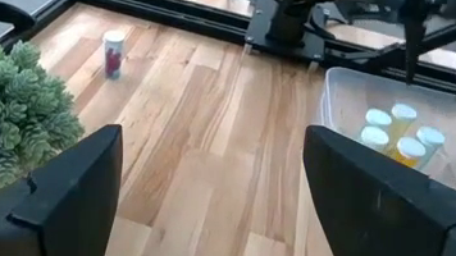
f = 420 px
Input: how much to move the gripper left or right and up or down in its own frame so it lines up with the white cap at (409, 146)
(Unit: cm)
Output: Shift 22.3 cm right and 16.2 cm down.
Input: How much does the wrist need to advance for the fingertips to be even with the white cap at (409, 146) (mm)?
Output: Roughly 281 mm.
